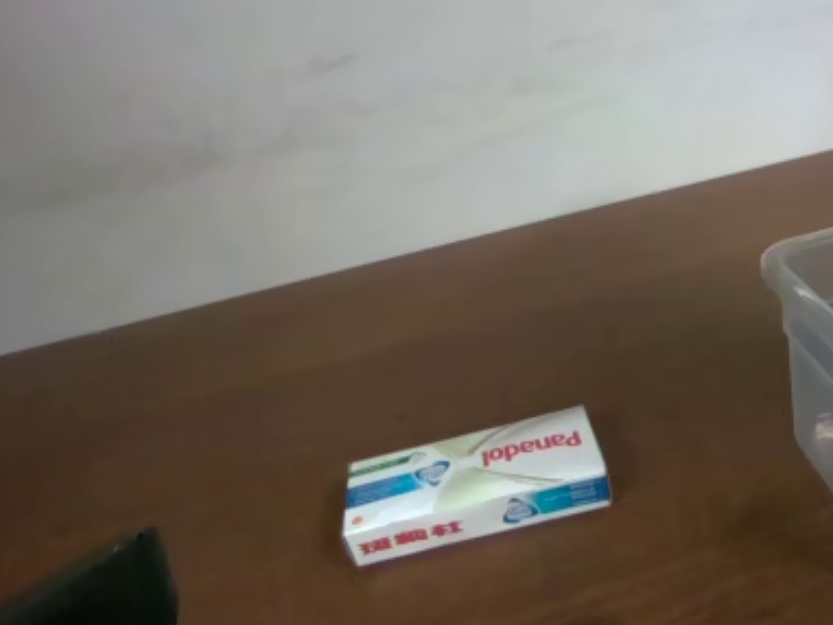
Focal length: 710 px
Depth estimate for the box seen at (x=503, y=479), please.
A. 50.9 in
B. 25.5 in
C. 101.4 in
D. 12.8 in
D. 12.8 in
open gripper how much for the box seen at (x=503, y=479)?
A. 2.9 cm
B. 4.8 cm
B. 4.8 cm
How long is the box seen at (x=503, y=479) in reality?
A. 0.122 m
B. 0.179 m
A. 0.122 m
